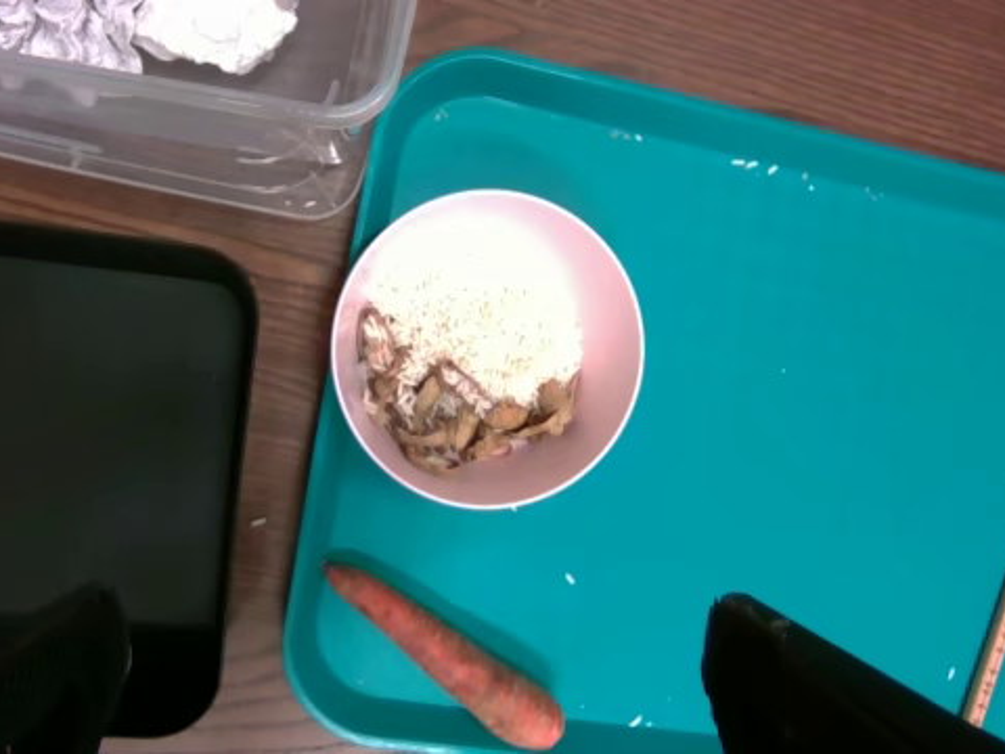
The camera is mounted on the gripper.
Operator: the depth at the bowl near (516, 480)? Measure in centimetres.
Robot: 27.1 cm
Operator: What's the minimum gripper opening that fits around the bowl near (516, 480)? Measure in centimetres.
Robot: 12.0 cm
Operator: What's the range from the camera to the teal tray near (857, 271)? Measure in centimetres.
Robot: 32.5 cm
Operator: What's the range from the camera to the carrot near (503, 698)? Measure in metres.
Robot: 0.286 m
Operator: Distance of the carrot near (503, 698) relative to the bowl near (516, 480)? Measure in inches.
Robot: 3.8 in
